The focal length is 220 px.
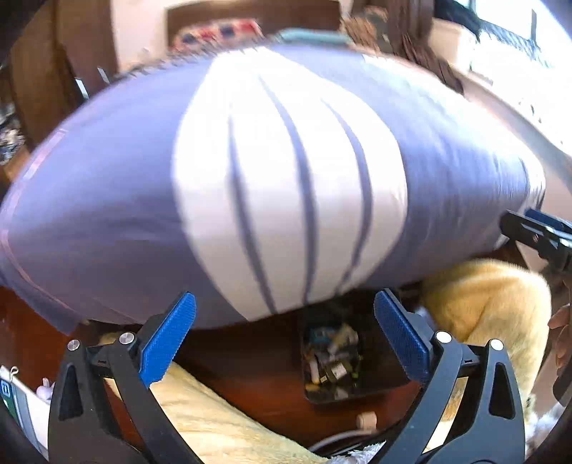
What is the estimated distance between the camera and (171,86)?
1.108 feet

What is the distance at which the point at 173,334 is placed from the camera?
0.079 m

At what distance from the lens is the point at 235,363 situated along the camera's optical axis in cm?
46.8

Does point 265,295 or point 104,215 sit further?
point 265,295

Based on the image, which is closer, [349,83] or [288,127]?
[288,127]

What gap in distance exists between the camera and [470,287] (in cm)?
31.8

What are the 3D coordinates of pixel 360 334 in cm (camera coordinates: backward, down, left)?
(-50.6, 27.2, -19.3)

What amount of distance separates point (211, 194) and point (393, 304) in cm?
14.0

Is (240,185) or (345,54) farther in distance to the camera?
(345,54)

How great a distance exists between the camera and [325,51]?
0.709m

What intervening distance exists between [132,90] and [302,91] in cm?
51.7

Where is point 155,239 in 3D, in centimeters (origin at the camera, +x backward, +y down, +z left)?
(-15.8, 0.8, 10.7)

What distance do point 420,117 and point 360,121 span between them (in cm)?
11.1

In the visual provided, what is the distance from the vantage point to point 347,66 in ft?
1.482

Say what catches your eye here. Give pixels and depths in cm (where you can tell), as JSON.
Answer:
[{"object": "cream fluffy rug", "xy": [493, 303]}, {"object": "black bin", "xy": [372, 389]}, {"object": "floor", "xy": [250, 361], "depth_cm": 47.4}, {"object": "white cable plug", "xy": [366, 419]}]

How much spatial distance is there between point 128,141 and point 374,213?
0.894ft

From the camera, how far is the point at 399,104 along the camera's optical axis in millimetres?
244

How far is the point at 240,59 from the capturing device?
0.520m
